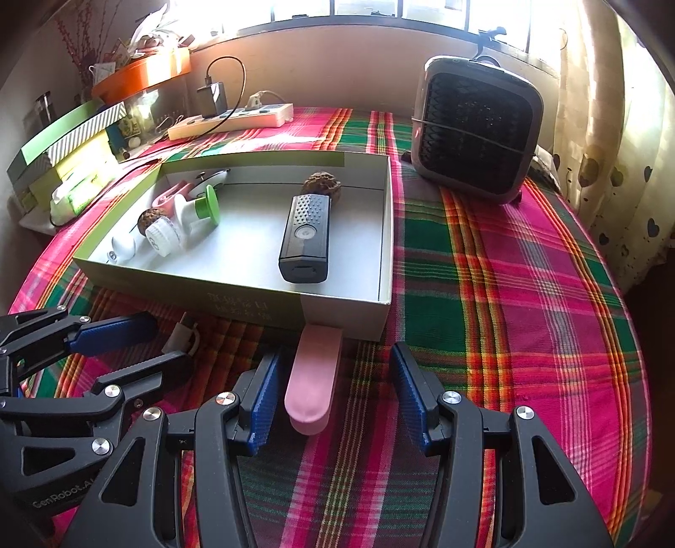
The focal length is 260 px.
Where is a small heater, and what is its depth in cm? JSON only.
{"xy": [476, 120], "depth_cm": 16.1}
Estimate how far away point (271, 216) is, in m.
0.195
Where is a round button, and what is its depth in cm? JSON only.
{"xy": [306, 232], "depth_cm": 14.8}
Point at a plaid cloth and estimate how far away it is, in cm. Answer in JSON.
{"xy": [507, 301], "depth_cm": 14.4}
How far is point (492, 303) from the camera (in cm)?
14.4
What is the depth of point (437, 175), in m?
0.218
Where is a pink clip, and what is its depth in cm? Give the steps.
Position in the image: (310, 390)
Opposite edges: (290, 375), (335, 384)
Apparent size = √((335 − 290)² + (384 − 375)²) = 46 px
Actual size ≈ 1.8 cm
Depth = focal length × actual size / apparent size = 260 × 1.8 / 46 = 10.2 cm
